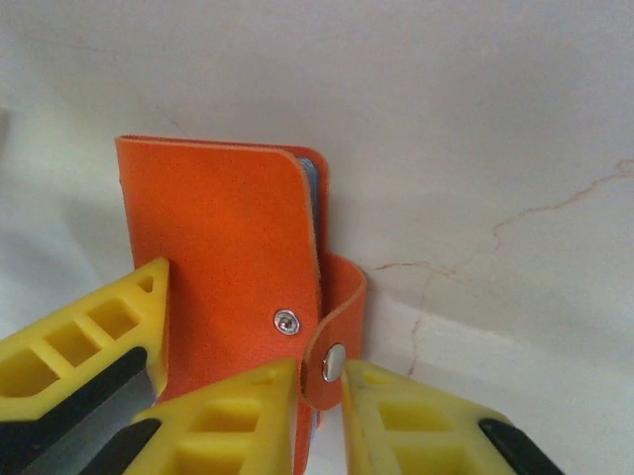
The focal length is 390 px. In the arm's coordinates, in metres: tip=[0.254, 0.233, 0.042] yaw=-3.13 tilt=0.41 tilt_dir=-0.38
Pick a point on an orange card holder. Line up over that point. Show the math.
Orange card holder: at (223, 208)
Where the gripper would land: (322, 373)
Gap right in the picture ≈ -0.036 m
Gap up in the picture ≈ 0.035 m
Picture right, in the arm's axes = (cos(yaw), sin(yaw)) = (cos(-3.13), sin(-3.13)) = (-1.000, -0.012)
Picture up, in the arm's axes = (-sin(yaw), cos(yaw)) = (0.012, -1.000)
Move = gap right × picture right + gap up × picture up = -0.036 × (-1.000, -0.012) + 0.035 × (0.012, -1.000) = (0.036, -0.035) m
Goal = tip + move = (0.254, 0.233) + (0.036, -0.035) = (0.290, 0.198) m
Distance to move = √(0.036² + (-0.035)²) = 0.050 m
Lined up already (within 0.02 m)? 0.050 ≥ 0.02, so no
